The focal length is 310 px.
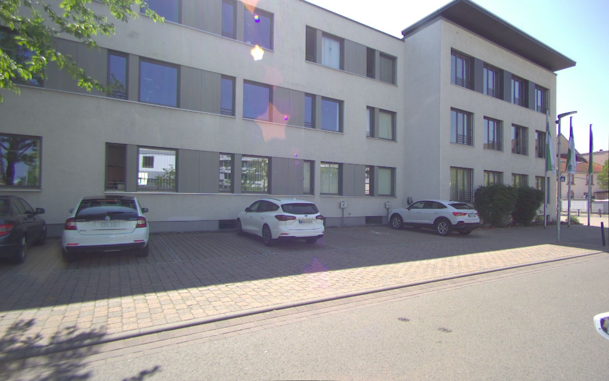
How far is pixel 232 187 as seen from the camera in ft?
45.1

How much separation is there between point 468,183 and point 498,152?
361cm

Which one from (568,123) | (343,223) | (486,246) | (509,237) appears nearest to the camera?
(486,246)

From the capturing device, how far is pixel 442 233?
13.9m

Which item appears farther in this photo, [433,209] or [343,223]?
[343,223]

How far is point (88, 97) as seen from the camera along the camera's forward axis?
10988 mm

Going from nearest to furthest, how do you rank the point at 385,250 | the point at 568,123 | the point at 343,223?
the point at 385,250, the point at 343,223, the point at 568,123

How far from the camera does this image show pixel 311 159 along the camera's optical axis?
16.1 meters

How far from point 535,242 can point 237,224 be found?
11205 millimetres

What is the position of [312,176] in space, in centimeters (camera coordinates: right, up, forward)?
(31, 81, 1599)

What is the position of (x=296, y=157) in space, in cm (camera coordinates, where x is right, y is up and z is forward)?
(-53, 168, 1544)

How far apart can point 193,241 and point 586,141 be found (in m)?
27.4

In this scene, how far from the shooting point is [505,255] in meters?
8.75

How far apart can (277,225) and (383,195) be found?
427 inches

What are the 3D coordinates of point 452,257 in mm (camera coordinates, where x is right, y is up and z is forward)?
(3847, -1646, 8252)

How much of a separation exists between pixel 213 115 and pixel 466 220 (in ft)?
38.3

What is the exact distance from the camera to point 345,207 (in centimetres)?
1705

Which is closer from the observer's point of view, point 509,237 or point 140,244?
point 140,244

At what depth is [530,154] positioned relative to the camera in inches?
894

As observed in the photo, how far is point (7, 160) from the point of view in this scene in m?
15.8

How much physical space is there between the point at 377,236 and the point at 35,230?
10819 millimetres

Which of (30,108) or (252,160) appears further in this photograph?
(252,160)

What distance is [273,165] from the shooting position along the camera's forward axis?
14790mm
